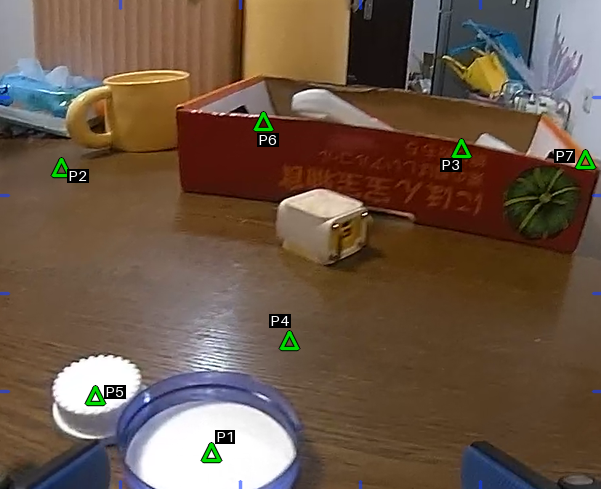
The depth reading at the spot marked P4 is 26.0 cm.
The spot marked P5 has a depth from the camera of 19.0 cm.
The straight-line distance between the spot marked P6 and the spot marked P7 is 25.1 cm.
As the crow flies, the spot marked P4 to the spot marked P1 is 11.7 cm.
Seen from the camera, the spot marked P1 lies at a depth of 14.5 cm.
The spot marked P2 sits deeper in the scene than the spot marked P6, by 11.0 cm.
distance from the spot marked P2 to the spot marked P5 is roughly 37.9 cm
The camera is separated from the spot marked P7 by 38.1 cm.
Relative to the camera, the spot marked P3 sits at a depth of 36.8 cm.
